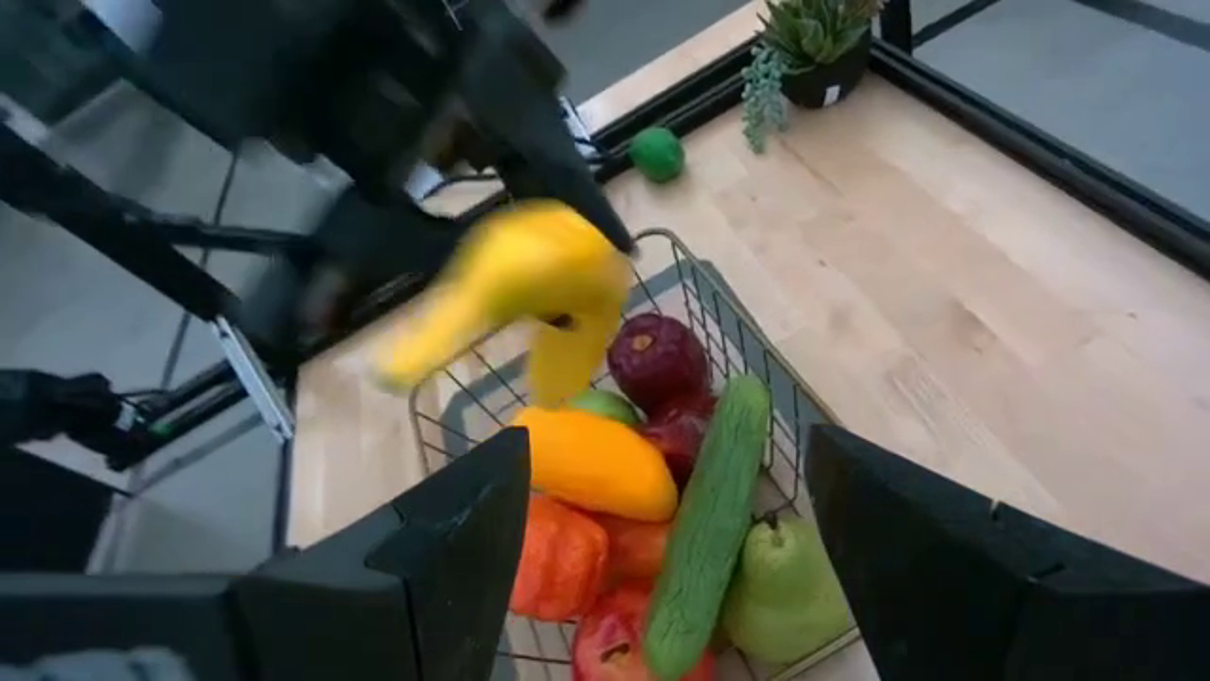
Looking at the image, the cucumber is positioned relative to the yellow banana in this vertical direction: down.
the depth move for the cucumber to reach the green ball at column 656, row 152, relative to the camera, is farther
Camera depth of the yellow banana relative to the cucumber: closer.
